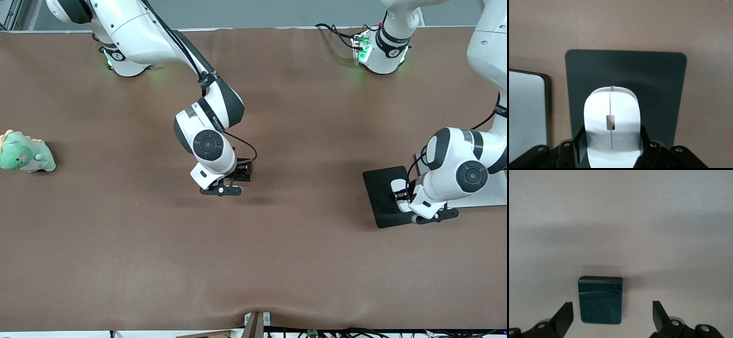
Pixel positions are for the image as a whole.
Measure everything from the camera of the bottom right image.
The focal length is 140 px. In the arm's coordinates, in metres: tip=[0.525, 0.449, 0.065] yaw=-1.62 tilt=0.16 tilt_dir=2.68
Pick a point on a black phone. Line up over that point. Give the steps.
Black phone: at (601, 300)
Going straight down, the gripper lands at: (616, 285)
Offset right in the image ≈ -0.024 m
Offset up in the image ≈ -0.025 m
Image right, in the arm's axes = (cos(yaw), sin(yaw)) = (cos(-1.62), sin(-1.62)) = (-0.049, -0.999)
Image up, in the arm's axes = (-sin(yaw), cos(yaw)) = (0.999, -0.049)
Move = offset right × image right + offset up × image up = -0.024 × (-0.049, -0.999) + (-0.025) × (0.999, -0.049) = (-0.024, 0.025) m
Target = tip + move = (0.525, 0.449) + (-0.024, 0.025) = (0.501, 0.474) m
Length of the move = √((-0.024)² + 0.025²) = 0.035 m
Lined up to begin with (within 0.02 m)? 0.035 ≥ 0.02, so no
